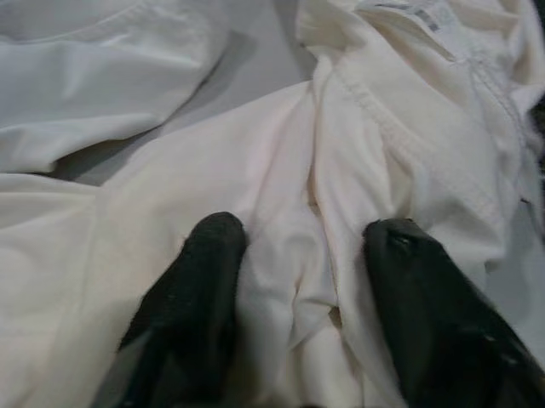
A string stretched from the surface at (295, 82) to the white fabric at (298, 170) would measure 2.5 inches.
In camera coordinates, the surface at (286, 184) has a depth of 4.4 inches.
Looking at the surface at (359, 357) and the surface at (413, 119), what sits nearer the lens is the surface at (359, 357).
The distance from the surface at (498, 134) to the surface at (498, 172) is 0.8 inches.
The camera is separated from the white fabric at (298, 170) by 4.5 inches.
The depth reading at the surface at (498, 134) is 4.8 inches.
